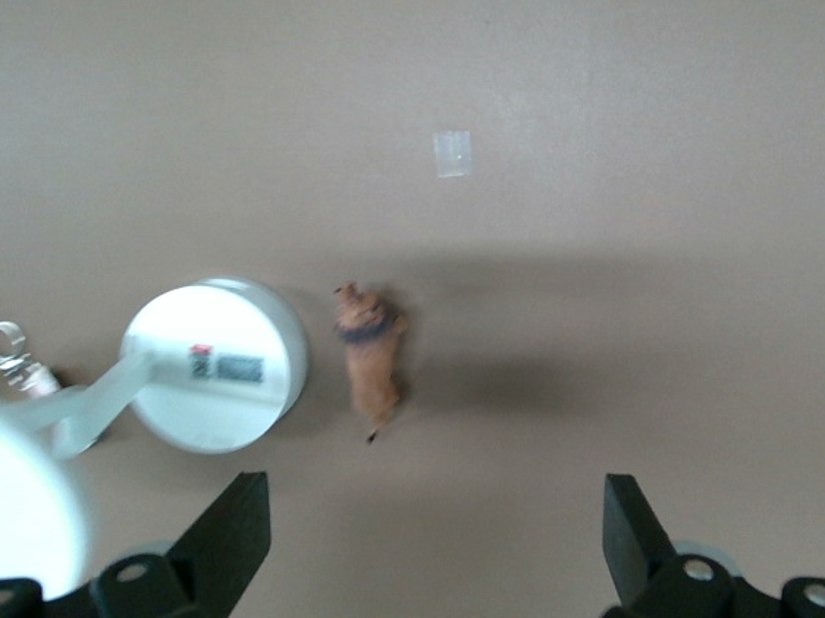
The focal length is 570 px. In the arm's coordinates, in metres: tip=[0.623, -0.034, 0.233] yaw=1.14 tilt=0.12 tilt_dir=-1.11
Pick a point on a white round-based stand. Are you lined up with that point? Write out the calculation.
White round-based stand: pixel (217, 364)
Spot straight below the gripper: (486, 298)
Error right in the picture ≈ -0.185 m
Error up in the picture ≈ -0.040 m
Picture right, in the arm's axes = (cos(yaw), sin(yaw)) = (cos(1.14), sin(1.14)) = (0.418, 0.909)
Picture up, in the arm's axes = (-sin(yaw), cos(yaw)) = (-0.909, 0.418)
Move = error right · picture right + error up · picture up = -0.185 · (0.418, 0.909) + (-0.040) · (-0.909, 0.418) = (-0.041, -0.185) m
Goal = tip + move = (0.623, -0.034) + (-0.041, -0.185) = (0.582, -0.219) m
Distance to move = √((-0.041)² + (-0.185)²) = 0.189 m
Lined up (within 0.02 m)? 0.189 ≥ 0.02, so no
